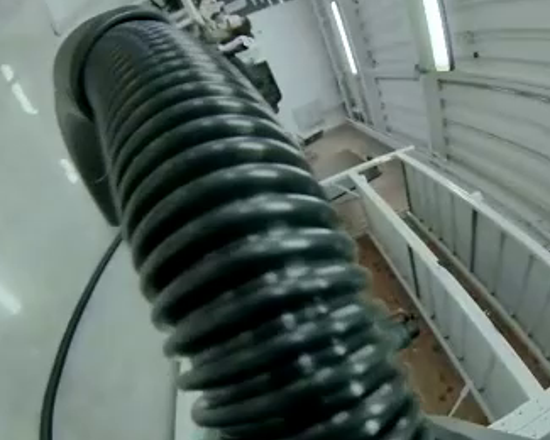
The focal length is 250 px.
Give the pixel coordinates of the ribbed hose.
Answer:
[266, 303]

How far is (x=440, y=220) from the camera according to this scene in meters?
1.64

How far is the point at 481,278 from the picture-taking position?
125.5 cm

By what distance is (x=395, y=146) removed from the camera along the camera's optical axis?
3.75 meters

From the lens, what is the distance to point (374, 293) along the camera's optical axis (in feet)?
5.66

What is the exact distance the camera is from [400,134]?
14.034 feet

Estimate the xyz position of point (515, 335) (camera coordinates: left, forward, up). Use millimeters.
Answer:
(-1338, 911, -601)

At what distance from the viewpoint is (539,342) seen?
2.429ft

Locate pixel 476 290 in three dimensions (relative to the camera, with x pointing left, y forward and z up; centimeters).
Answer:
(-131.9, 129.7, -41.3)

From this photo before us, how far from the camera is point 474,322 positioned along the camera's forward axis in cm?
61.2

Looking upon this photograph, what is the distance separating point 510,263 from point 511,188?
151.2cm

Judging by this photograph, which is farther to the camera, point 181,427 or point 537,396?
point 181,427

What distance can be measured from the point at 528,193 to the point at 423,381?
1965 millimetres

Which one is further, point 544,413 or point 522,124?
point 522,124

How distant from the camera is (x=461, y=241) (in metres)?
1.42

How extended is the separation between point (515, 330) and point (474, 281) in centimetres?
44.4

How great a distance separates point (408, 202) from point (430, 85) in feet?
5.17
